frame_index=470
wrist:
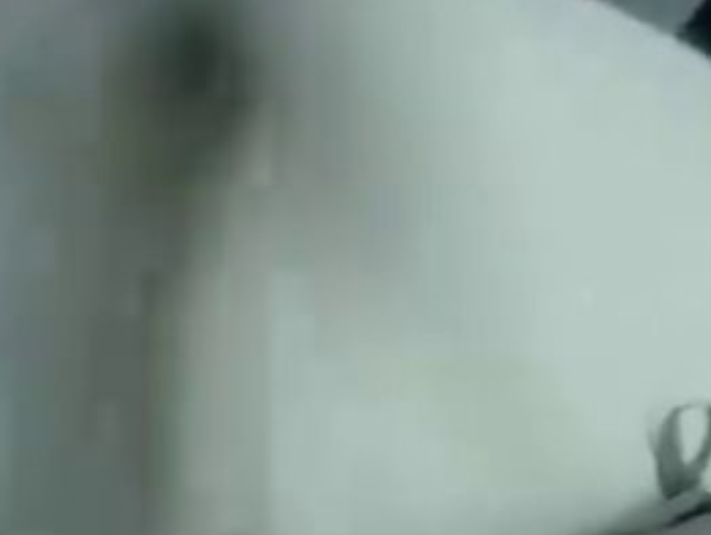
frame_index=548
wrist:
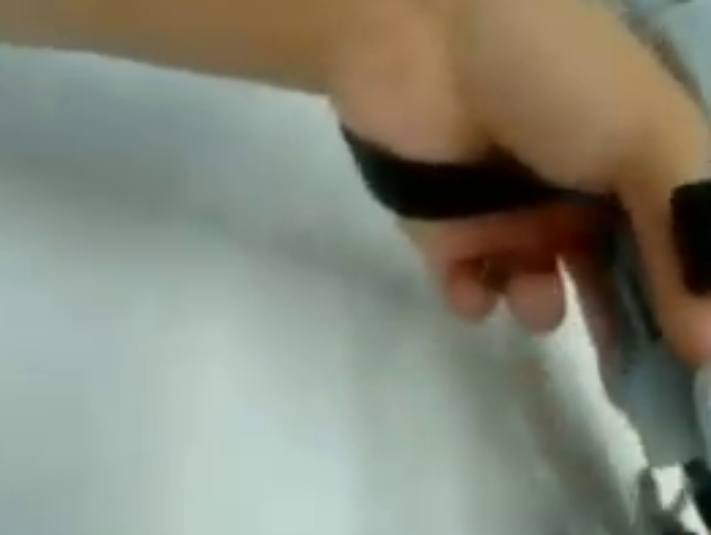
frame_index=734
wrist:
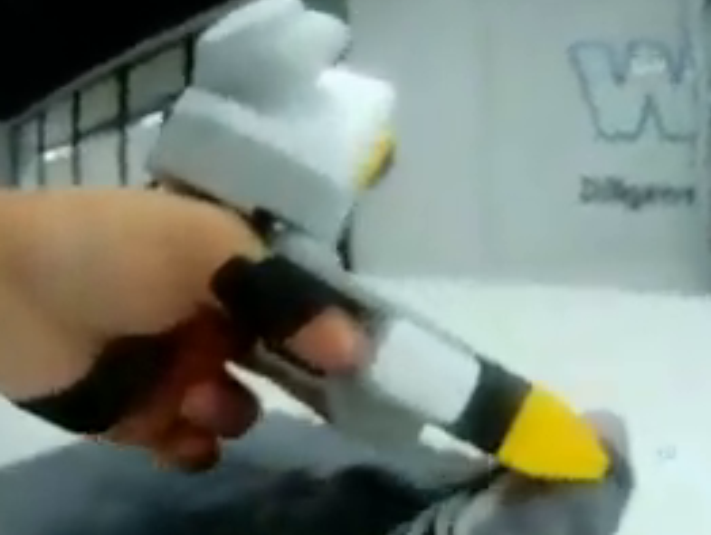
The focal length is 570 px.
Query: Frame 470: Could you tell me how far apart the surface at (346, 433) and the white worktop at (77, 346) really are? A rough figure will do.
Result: That's roughly 9 cm.
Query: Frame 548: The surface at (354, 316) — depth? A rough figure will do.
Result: 22 cm from the camera.
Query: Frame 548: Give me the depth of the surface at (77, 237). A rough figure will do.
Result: I'd estimate 20 cm.
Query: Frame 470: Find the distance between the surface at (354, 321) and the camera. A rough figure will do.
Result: 19 cm or so.
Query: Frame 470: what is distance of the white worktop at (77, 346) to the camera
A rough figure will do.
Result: The white worktop at (77, 346) sits about 16 cm away.
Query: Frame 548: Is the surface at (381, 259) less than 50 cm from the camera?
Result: Yes.
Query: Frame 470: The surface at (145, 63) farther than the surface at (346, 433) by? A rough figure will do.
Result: It's 5 cm farther away.
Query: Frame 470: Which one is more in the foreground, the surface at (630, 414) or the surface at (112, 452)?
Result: The surface at (112, 452) sits closer.
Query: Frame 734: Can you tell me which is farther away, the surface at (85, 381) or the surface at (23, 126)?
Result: the surface at (23, 126)
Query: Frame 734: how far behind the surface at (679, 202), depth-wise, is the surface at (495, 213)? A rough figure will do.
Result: Estimated 48 cm.
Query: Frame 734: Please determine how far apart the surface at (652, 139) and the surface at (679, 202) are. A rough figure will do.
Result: Around 30 cm.
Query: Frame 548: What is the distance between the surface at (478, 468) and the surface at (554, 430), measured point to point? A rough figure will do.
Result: Roughly 4 cm in a straight line.
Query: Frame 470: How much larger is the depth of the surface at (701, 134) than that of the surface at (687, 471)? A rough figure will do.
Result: About 15 cm.
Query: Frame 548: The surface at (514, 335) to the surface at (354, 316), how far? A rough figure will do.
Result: approx 7 cm
